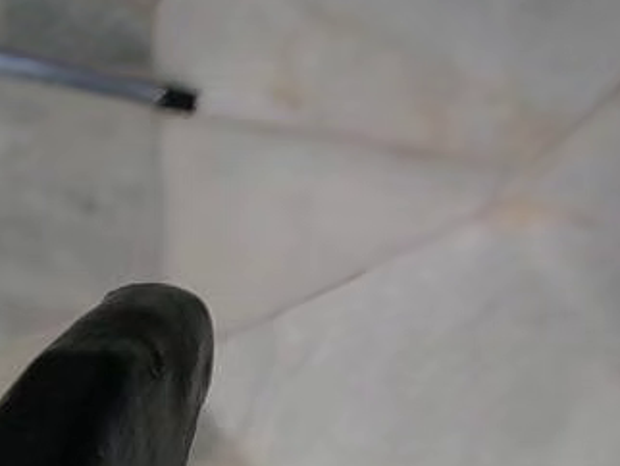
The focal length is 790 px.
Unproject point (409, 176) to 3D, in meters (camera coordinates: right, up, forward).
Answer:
(0.086, 0.048, 0.669)

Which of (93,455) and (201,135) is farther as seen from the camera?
(201,135)

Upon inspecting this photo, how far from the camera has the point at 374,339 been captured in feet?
2.238

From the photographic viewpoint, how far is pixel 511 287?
639 millimetres

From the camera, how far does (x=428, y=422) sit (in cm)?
66.5

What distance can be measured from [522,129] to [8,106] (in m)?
0.529

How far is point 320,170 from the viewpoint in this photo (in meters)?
0.697

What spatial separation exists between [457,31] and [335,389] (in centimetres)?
32.9

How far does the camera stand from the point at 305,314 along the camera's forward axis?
70.5 cm

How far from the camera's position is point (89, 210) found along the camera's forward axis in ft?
2.615

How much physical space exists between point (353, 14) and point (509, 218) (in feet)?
0.730

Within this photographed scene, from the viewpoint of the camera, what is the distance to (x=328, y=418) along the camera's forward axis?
0.698 meters

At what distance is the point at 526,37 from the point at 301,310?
1.004 feet

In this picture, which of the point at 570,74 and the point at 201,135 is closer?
the point at 570,74

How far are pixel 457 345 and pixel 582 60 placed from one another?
258mm

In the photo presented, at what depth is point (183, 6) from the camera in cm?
74.4

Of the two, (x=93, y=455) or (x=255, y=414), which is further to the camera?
(x=255, y=414)

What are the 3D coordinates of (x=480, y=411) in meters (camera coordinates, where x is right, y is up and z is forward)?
(0.146, -0.153, 0.648)

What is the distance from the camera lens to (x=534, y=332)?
24.88 inches

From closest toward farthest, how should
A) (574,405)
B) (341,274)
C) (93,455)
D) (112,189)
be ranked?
(93,455), (574,405), (341,274), (112,189)

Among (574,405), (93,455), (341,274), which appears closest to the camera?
(93,455)

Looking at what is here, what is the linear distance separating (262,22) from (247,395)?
0.340m

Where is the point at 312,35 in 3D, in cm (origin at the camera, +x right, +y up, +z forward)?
(0.4, 17.2, 69.7)
